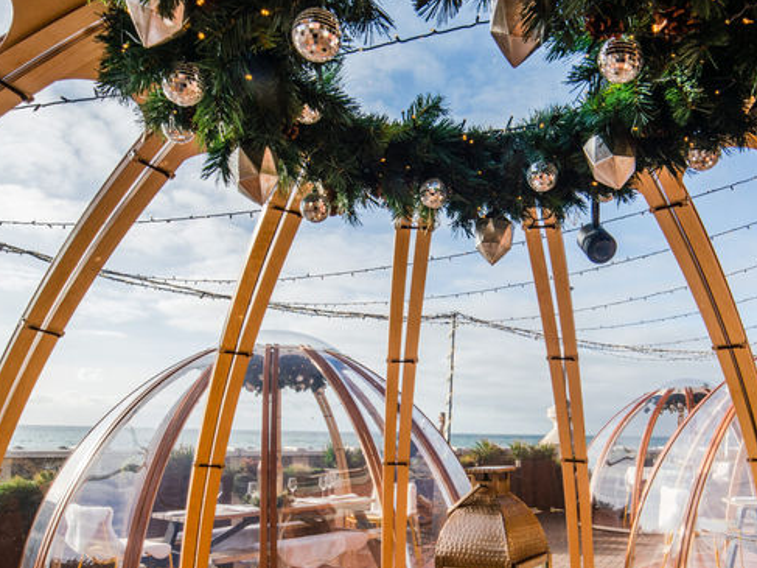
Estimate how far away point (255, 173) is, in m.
1.765
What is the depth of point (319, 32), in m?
1.260
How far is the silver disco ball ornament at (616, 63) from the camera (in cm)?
133.6
